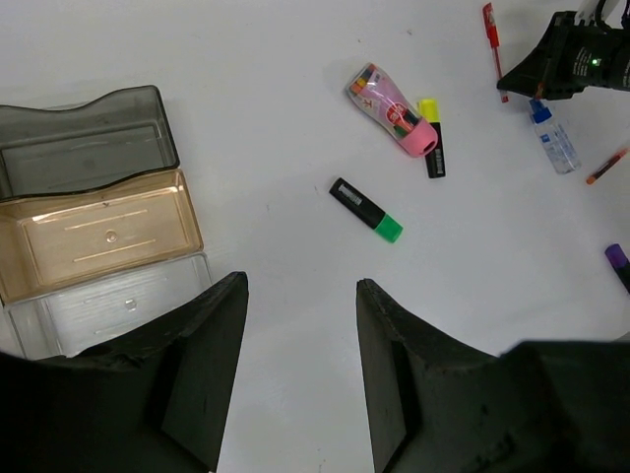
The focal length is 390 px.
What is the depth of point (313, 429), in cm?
45.1
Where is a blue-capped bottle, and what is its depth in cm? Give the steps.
Pixel: (552, 135)
Endpoints: (541, 141), (563, 129)
Span in the image = √((563 − 541)² + (141 − 129)²) = 25 px
Real span ≈ 3.6 cm
Depth = focal length × real span / span in the image = 390 × 3.6 / 25 = 56.2 cm
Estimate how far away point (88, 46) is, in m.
0.390
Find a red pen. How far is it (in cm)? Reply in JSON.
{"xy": [493, 34], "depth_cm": 57.3}
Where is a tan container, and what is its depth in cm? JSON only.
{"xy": [60, 241], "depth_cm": 37.2}
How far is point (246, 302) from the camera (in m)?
0.156
